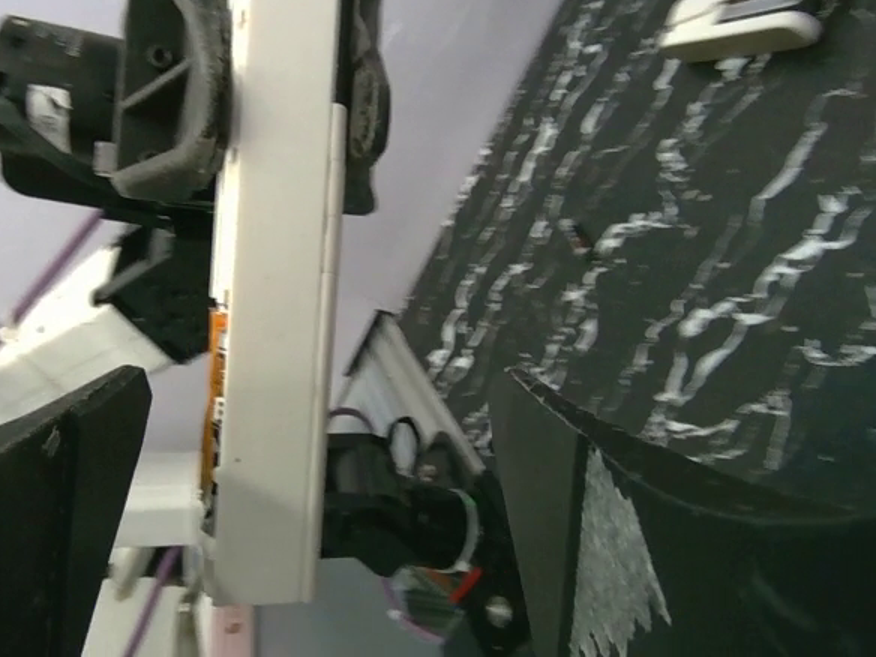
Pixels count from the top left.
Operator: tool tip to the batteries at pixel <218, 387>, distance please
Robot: 2.9 cm.
